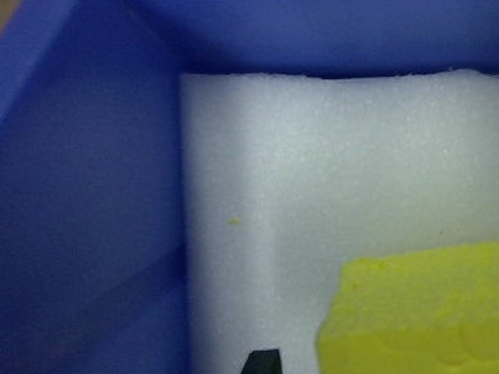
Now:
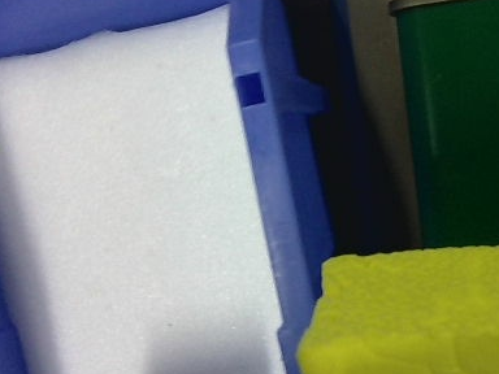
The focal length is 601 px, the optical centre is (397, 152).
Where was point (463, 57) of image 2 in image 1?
out of view
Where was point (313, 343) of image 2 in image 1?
moved
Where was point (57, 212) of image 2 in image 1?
hidden
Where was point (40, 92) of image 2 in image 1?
[335, 148]
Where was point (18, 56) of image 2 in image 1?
[306, 76]
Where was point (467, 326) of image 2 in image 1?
moved
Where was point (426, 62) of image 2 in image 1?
out of view
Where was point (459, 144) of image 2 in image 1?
out of view
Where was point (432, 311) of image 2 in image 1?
moved
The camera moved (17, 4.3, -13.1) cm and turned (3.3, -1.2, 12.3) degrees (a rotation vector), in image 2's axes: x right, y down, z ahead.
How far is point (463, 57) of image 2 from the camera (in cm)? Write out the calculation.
In image 1: out of view, so can't triangulate
Depth ≈ 26.3 cm
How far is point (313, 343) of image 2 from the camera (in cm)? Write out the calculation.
In image 1: it moved, so can't triangulate
Depth ≈ 11.7 cm
